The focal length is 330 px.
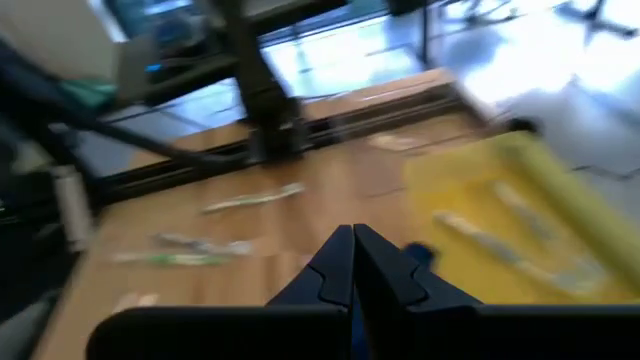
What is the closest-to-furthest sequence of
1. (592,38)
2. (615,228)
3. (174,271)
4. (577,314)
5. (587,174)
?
1. (577,314)
2. (615,228)
3. (174,271)
4. (587,174)
5. (592,38)

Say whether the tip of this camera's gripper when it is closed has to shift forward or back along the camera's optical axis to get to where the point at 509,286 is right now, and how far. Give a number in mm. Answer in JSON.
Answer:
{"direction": "forward", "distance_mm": 265}

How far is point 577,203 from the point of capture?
39.7 centimetres

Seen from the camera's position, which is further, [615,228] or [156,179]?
[156,179]

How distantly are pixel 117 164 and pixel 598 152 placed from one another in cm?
202.5

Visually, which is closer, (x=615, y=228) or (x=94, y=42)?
(x=615, y=228)

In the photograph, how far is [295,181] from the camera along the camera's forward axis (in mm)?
581

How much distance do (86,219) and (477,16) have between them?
351.9 cm

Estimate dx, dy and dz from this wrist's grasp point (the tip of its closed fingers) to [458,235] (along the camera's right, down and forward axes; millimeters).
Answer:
(166, 56, 326)

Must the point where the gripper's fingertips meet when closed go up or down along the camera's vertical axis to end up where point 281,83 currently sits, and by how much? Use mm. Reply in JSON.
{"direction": "up", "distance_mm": 185}

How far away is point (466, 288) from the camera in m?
0.382

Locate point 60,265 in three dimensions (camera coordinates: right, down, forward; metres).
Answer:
(-0.851, 0.274, 1.024)

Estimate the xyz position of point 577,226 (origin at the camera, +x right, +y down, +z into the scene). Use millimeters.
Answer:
(311, 58, 399)

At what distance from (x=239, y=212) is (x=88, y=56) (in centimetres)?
336.3

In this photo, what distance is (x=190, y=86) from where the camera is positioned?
897 millimetres

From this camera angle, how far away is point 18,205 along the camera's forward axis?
0.658m

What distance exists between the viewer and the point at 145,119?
2.732 meters

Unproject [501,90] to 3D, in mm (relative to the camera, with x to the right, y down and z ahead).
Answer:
(1149, -587, 2121)

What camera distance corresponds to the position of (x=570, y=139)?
5.589 feet

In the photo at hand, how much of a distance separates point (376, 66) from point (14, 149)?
90.90 inches

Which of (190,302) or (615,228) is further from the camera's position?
(190,302)

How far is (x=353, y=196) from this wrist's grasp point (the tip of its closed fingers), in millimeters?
419

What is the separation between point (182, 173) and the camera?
642 mm

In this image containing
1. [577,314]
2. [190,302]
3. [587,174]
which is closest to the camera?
[577,314]

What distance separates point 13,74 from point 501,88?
2369 mm

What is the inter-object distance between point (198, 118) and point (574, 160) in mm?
2450

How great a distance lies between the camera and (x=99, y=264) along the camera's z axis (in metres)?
0.525
